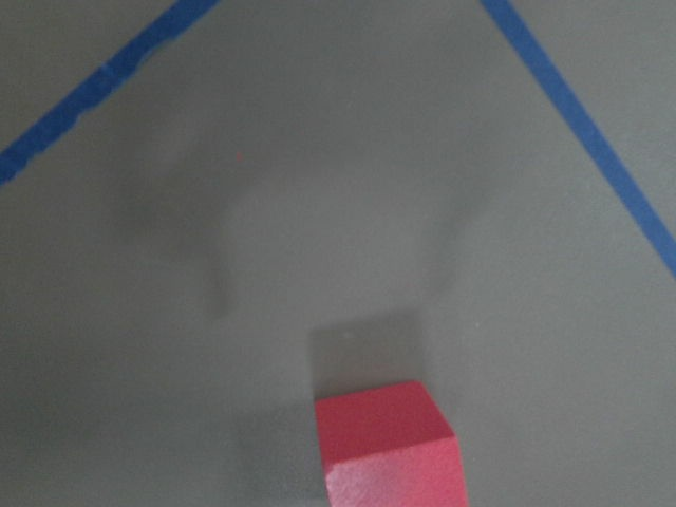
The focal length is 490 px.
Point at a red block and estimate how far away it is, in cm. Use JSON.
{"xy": [391, 449], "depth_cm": 17.2}
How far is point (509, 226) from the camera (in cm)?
21.7
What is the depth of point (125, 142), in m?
0.195
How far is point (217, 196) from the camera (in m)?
0.201
